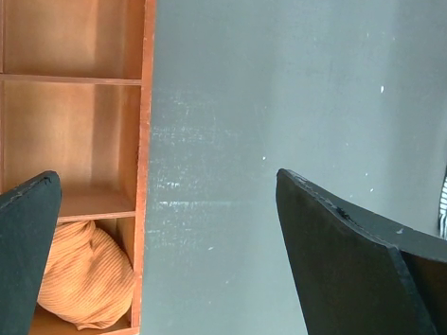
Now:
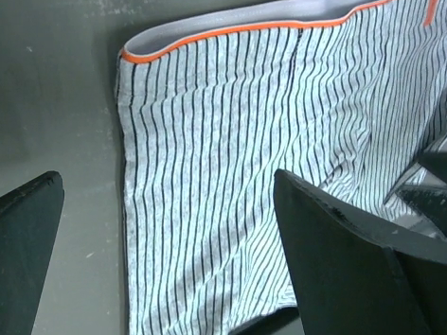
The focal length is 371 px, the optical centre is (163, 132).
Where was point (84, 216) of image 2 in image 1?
[213, 219]
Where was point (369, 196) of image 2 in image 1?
hidden
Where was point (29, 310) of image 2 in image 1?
on the gripper
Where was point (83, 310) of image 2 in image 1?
[196, 292]
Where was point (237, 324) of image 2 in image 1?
out of view
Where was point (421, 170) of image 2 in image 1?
hidden
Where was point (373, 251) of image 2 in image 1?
on the gripper
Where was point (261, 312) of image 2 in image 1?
out of view
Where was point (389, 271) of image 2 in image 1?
on the gripper
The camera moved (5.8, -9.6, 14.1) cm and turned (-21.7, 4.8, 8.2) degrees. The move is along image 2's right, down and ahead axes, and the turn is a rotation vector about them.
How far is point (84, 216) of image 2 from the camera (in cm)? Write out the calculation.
Match in image 1: (213, 219)
Lens distortion: small
Without the rotation = (213, 219) rotated by (21.7, -4.8, -8.2) degrees = (183, 71)
Parallax in y = 71 - 216 = -145 px
Pixels from centre = 71 - 132 = -61 px
Depth = (focal length * move down - pixels from centre * move ahead) / parallax = (371 * (-9.6) - (-61) * 14.1) / (-145) = (-3561.6 - (-860.1)) / (-145) = -2701.5 / (-145) = 18.6 cm
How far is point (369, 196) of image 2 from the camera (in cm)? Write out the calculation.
Match in image 1: hidden, so can't triangulate
Depth by eye: about 33.6 cm
